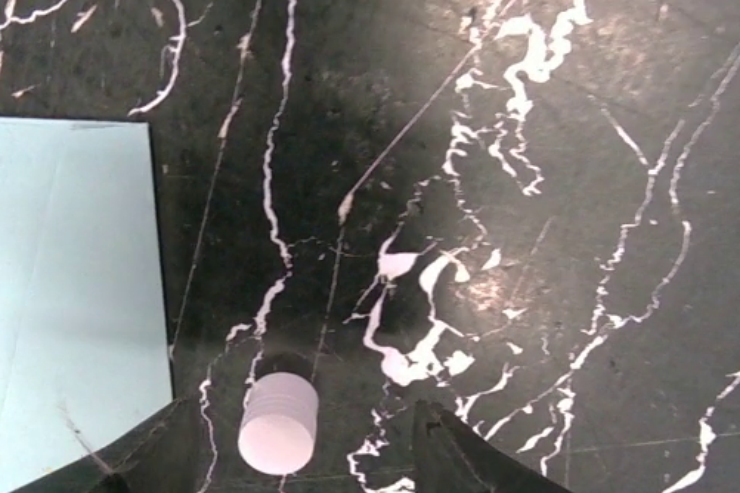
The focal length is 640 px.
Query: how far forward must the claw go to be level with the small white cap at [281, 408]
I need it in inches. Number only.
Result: 0.4
